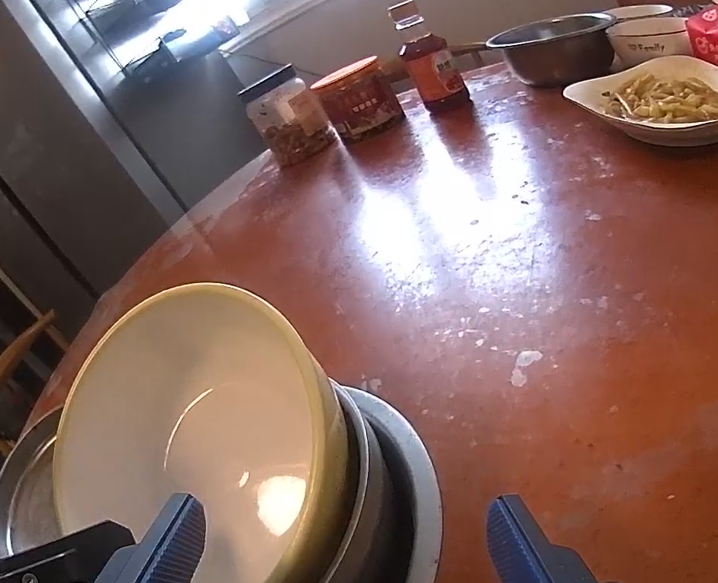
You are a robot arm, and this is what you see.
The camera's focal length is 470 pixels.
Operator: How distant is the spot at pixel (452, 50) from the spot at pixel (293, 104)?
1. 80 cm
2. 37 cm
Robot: 1
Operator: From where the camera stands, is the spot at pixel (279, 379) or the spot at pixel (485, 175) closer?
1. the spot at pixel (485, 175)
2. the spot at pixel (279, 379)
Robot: 2
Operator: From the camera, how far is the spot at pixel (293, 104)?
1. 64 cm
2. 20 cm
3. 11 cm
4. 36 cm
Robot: 1
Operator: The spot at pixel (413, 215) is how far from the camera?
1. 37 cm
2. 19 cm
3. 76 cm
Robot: 1
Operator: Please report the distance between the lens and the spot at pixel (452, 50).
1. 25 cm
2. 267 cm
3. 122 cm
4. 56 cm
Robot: 3
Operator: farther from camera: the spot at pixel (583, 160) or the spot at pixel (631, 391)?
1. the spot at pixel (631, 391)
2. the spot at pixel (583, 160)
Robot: 2
